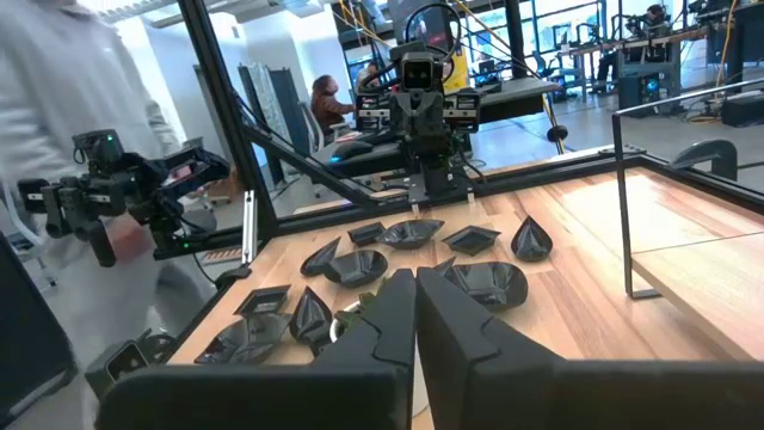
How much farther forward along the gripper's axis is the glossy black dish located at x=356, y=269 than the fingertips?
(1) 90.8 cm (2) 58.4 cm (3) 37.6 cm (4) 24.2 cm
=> 3
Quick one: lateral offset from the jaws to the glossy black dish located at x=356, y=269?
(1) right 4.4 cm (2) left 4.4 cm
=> 2
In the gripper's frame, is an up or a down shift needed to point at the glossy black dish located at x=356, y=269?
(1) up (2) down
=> 2
